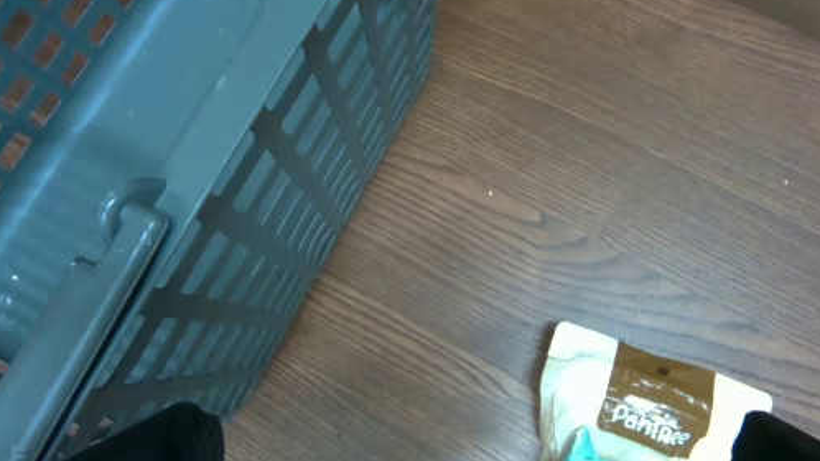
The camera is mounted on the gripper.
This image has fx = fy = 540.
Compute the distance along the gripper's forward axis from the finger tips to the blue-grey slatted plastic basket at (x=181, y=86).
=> 14.5 inches
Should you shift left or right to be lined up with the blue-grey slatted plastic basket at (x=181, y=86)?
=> left
